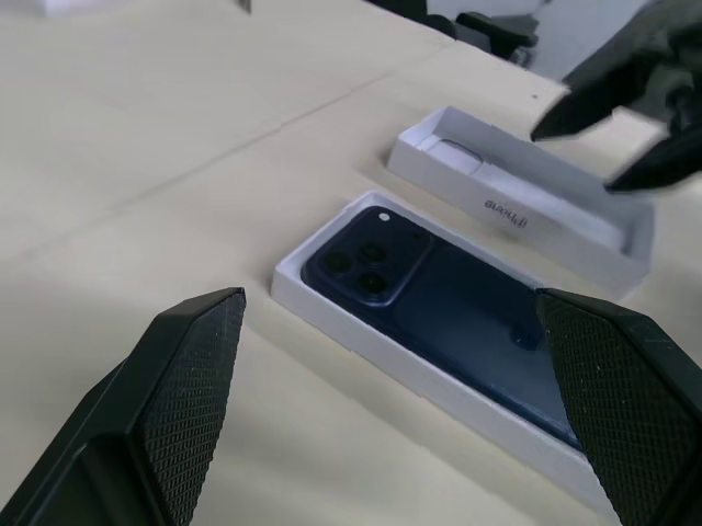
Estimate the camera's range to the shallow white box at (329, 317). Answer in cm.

It's about 19.5 cm away.

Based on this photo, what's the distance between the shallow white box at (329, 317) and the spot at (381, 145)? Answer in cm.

About 19.5 cm.

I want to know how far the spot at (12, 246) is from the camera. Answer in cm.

19.4 cm from the camera.

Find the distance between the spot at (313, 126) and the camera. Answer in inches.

Somewhere near 13.3 in.

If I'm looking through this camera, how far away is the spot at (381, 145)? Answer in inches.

Roughly 13.6 in from the viewpoint.

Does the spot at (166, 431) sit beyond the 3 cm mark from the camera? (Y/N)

Y

